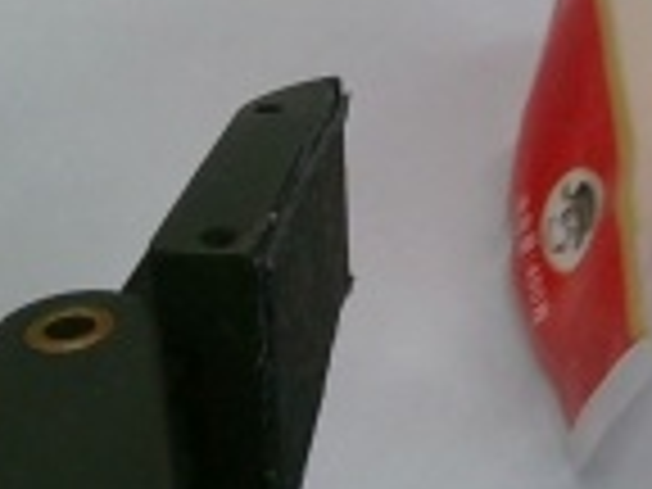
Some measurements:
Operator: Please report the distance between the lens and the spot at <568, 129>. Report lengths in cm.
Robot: 21.1
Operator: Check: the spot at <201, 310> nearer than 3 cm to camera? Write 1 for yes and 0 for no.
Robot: 0
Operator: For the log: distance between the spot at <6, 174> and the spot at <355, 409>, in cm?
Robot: 10.3
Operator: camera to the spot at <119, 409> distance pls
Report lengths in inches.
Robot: 2.7
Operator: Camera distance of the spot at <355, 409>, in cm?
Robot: 22.5
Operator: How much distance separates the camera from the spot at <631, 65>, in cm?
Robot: 19.0
